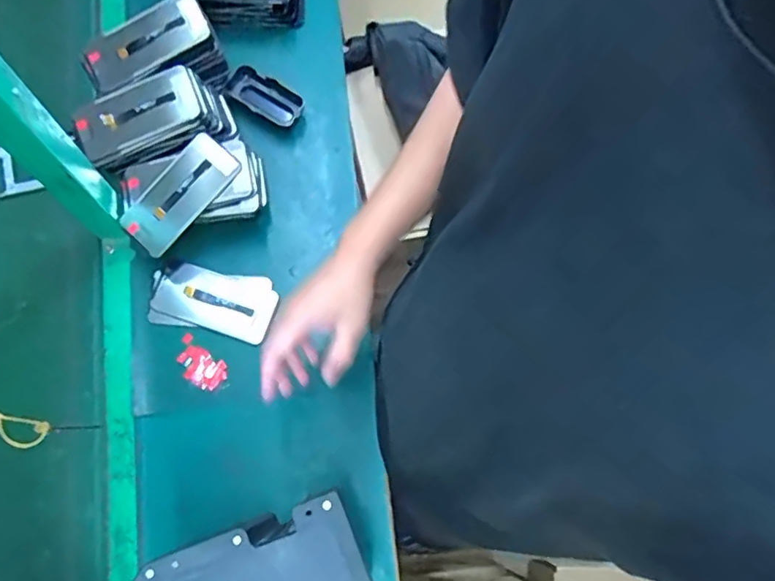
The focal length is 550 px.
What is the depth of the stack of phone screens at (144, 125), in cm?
70.4
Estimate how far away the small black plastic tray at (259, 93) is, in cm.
74.9
